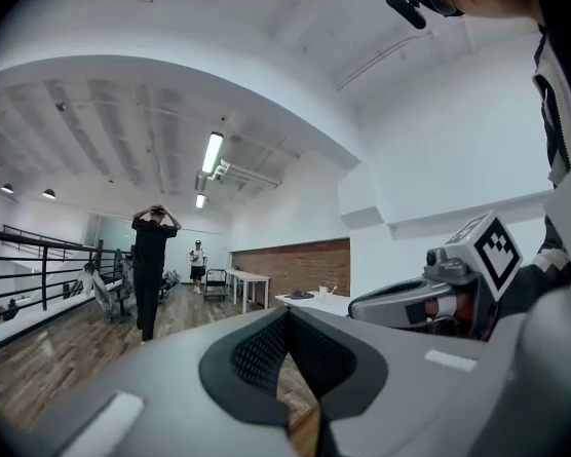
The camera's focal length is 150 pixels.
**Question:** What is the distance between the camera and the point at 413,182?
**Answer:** Around 113.6 cm.

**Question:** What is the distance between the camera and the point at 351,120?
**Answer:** Around 154.0 cm.

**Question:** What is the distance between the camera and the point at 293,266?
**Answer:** Around 270.4 cm.

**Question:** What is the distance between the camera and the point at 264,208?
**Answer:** Around 372.8 cm.

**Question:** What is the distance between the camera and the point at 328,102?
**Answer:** Around 131.7 cm.

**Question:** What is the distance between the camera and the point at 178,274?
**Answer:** Around 449.4 cm.

